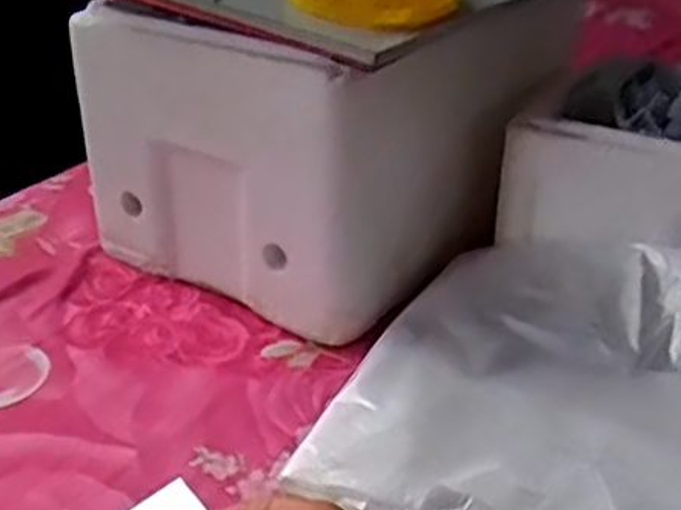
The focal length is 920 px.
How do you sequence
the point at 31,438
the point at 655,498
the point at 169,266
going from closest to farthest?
the point at 655,498, the point at 31,438, the point at 169,266

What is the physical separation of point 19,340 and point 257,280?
0.197m

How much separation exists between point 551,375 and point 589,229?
0.442 feet

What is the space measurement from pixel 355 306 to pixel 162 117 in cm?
21.7

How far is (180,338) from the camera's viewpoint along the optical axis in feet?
2.438

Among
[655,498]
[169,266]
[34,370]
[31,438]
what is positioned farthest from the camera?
[169,266]

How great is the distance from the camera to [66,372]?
697 millimetres

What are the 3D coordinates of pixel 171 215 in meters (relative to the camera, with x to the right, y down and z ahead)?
(-0.145, -0.034, 0.789)

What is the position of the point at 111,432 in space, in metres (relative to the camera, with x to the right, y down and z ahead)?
(-0.161, 0.125, 0.644)

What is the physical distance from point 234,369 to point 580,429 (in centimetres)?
25.9

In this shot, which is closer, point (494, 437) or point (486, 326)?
point (494, 437)

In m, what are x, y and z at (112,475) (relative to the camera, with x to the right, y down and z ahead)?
(-0.151, 0.146, 0.604)

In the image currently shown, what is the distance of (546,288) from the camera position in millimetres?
730

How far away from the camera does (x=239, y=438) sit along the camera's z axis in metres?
0.639

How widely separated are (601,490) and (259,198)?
317 mm

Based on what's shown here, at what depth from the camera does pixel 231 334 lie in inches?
29.68

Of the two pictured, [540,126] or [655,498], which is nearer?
[655,498]

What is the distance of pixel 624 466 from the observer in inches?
23.48

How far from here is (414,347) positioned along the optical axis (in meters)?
0.695

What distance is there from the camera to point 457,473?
23.07 inches

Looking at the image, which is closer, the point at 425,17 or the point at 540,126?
the point at 425,17

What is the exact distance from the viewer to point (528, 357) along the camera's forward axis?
69.5 centimetres

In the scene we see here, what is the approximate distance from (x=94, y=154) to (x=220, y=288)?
0.161 metres
